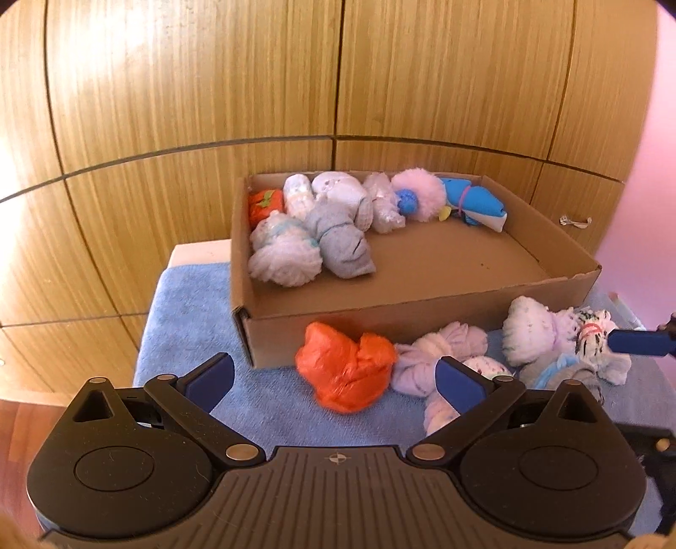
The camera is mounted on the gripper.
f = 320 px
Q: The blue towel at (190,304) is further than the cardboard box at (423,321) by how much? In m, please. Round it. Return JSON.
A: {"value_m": 0.04}
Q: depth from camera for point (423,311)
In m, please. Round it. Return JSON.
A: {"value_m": 0.18}
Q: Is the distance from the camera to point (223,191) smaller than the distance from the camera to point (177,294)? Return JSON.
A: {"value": false}
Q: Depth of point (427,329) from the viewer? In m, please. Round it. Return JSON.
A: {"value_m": 0.19}
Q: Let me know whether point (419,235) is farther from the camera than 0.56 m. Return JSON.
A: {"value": false}
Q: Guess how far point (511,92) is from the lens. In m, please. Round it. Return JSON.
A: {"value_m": 0.31}
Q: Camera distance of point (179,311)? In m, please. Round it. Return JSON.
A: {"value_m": 0.22}
